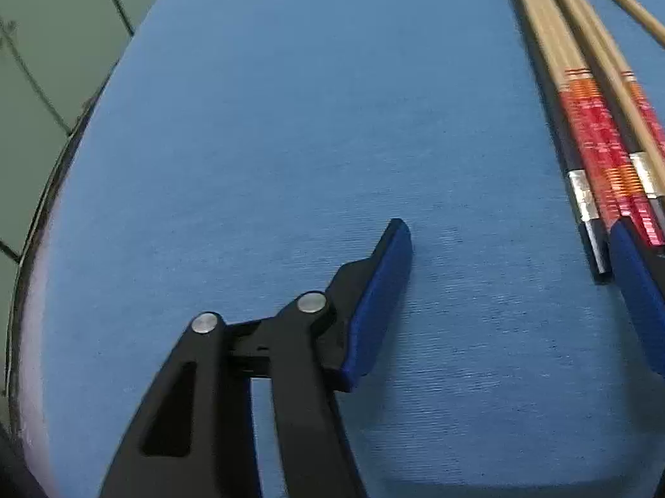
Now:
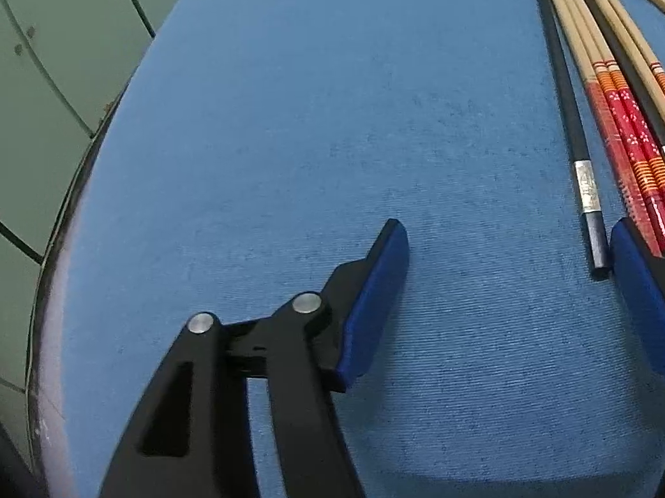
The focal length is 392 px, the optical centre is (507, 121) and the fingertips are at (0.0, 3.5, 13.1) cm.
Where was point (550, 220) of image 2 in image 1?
[519, 225]
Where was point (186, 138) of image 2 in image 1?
[164, 138]
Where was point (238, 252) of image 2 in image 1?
[212, 254]
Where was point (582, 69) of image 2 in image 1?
[555, 77]
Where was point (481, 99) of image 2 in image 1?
[455, 105]
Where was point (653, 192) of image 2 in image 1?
[623, 198]
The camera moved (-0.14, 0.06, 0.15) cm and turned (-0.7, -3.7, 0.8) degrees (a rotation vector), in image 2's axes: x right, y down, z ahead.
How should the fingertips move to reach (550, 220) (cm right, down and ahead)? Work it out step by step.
Match in image 1: (519, 225)
Lens distortion: small
Corrected for the turn = (519, 225) rotated by (0.7, 3.7, -0.8) degrees = (546, 220)
Shift in x = 546 − 550 = -4 px, too small to triangulate
Estimated depth ≈ 13.0 cm
Right of the camera = (x − centre x) × depth ÷ focal length = (550 − 507) × 13.0 ÷ 392 = 1.4 cm
Down from the camera = (y − centre y) × depth ÷ focal length = (220 − 121) × 13.0 ÷ 392 = 3.3 cm
From the fingertips = (right, down, depth) − fingertips = (1.4, 3.3, 13.0) − (0.0, 3.5, 13.1) = (1.4, -0.2, -0.1) cm
Between the fingers? yes
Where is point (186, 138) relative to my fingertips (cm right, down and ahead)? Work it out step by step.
Match in image 1: (164, 138)
Lens distortion: too large to triangulate
Estimated depth ≈ 14.8 cm
Right of the camera ≈ -16.2 cm
Down from the camera ≈ 0.9 cm
From the fingertips = (right, down, depth) − fingertips = (-16.2, 0.9, 14.8) − (0.0, 3.5, 13.1) = (-16.2, -2.6, 1.7) cm
Between the fingers? no
